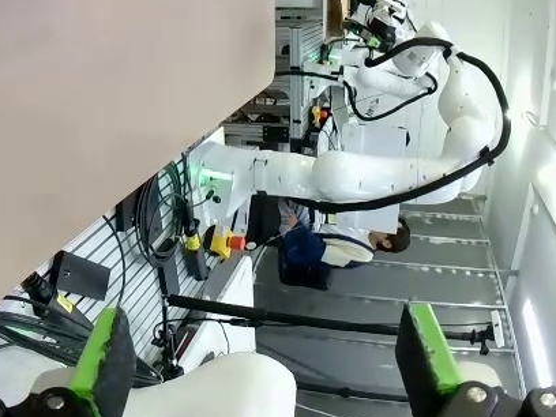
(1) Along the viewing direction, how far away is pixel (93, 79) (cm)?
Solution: 51
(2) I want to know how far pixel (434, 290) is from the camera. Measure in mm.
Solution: 4123
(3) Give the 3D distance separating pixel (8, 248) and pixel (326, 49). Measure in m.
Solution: 2.51
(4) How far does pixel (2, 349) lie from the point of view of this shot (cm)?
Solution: 52
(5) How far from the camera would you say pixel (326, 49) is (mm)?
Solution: 2678
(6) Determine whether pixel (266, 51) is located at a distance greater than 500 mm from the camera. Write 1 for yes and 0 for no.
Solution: 1
